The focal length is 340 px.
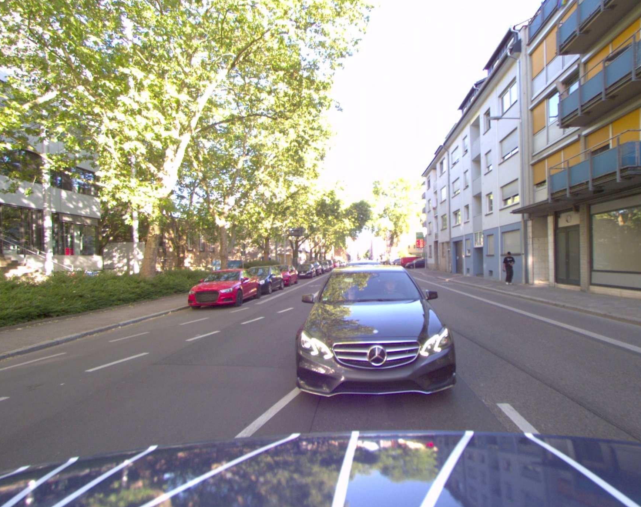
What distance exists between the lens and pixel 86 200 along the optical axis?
28.9 metres

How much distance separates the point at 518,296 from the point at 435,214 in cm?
2706

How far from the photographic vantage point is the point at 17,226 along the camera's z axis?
29.8 meters

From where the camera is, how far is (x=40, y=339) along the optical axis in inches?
345

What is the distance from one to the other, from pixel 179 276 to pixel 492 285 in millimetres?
16969

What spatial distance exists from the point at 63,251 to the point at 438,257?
3478 cm

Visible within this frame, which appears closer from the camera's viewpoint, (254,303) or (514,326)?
(514,326)

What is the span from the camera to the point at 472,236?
2510 centimetres

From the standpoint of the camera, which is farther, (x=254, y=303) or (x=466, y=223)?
(x=466, y=223)

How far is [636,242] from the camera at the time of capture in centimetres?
1149

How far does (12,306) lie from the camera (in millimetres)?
9757

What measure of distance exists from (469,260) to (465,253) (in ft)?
4.19

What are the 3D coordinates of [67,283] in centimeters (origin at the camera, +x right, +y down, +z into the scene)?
(-866, 107, 1283)

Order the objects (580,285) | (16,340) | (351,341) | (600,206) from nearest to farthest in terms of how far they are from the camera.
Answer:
(351,341) → (16,340) → (600,206) → (580,285)

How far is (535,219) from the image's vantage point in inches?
621

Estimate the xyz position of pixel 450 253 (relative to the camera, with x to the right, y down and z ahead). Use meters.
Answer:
(12.77, 0.02, 31.16)

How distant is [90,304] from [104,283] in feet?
7.91

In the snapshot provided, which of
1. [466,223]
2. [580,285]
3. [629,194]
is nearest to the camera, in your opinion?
[629,194]

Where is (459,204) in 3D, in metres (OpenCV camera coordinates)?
(12.39, -4.24, 28.42)

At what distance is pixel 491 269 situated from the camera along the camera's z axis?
2126 centimetres

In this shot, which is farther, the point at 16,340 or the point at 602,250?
the point at 602,250

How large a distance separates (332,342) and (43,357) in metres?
6.98

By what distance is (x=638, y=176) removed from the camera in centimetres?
820
